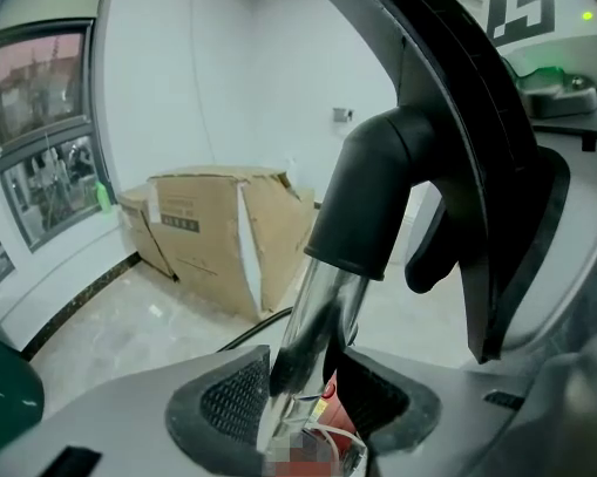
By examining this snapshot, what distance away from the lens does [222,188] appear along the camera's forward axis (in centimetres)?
49.2

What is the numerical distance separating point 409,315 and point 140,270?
184.7cm

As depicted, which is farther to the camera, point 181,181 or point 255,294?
point 255,294

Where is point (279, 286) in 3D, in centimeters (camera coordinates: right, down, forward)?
(-9.6, 24.3, 87.3)

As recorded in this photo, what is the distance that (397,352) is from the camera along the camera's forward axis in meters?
0.682

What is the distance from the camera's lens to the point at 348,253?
0.079 m

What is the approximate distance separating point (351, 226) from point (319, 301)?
3.9cm

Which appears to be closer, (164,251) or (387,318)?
(164,251)

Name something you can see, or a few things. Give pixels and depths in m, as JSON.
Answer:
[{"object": "torn cardboard box", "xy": [219, 238], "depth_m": 0.548}, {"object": "black curved nozzle fitting", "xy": [379, 191], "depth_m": 0.078}, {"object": "chrome vacuum wand", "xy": [318, 309], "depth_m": 0.081}]

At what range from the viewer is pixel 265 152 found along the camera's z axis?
197.0 centimetres

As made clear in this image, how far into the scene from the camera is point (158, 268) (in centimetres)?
101.8

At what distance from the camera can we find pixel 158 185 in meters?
0.604

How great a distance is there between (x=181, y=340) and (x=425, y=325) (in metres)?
1.301

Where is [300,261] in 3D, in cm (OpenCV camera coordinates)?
(1.5, 15.5, 116.6)

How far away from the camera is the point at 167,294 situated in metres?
0.903

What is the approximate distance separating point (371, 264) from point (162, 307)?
1.160m

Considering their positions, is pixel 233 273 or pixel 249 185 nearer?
pixel 249 185

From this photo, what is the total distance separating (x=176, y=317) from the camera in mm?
786
